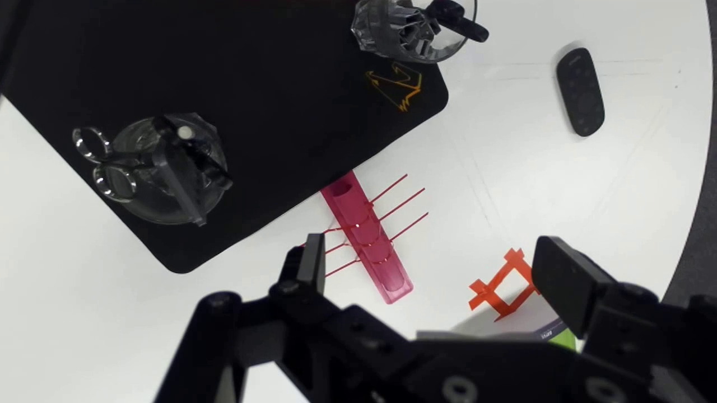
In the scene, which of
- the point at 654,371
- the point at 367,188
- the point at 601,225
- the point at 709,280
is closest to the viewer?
the point at 654,371

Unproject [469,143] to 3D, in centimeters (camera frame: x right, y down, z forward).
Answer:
(13.7, -7.5, 50.8)

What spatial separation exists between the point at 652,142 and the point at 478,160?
0.29 metres

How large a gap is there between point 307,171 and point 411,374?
387mm

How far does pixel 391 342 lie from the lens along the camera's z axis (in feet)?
0.29

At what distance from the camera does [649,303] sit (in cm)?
11.4

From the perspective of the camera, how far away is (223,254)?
1.503 ft

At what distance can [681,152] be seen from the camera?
0.62 m

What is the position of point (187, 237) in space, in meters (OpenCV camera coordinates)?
(-0.185, 0.037, 0.439)

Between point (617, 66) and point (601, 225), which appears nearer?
point (617, 66)

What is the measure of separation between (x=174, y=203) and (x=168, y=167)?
0.227 ft

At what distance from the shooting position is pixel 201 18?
37.6 cm

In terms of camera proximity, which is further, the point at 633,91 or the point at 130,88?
the point at 633,91

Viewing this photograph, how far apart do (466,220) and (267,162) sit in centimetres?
27.3

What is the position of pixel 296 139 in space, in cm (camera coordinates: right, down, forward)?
(-6.8, -6.8, 43.8)

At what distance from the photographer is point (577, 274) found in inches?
5.28

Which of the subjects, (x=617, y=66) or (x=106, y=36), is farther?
(x=617, y=66)

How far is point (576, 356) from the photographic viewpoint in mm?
95

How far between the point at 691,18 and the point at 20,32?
76.5cm

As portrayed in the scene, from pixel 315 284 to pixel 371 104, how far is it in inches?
13.95

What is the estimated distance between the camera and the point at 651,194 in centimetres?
63.4

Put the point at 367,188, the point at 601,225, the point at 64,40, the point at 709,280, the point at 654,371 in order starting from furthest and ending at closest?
the point at 709,280 → the point at 601,225 → the point at 367,188 → the point at 64,40 → the point at 654,371

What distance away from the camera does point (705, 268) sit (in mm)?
1942
